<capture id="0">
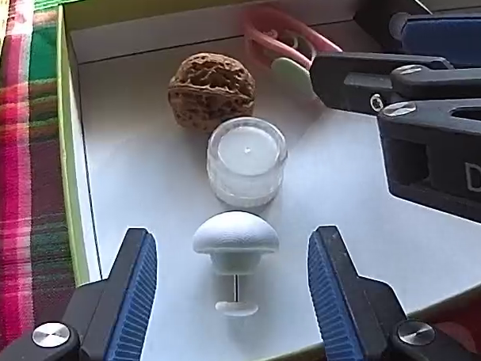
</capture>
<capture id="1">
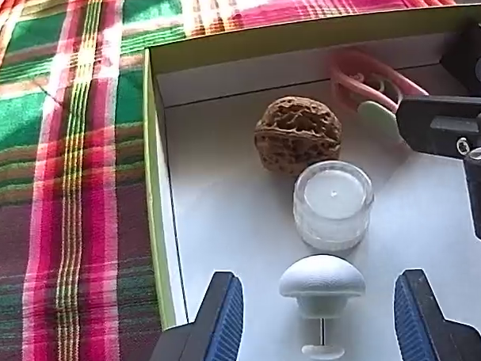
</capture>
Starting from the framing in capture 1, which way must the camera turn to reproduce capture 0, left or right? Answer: right
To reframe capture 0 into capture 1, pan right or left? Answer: left
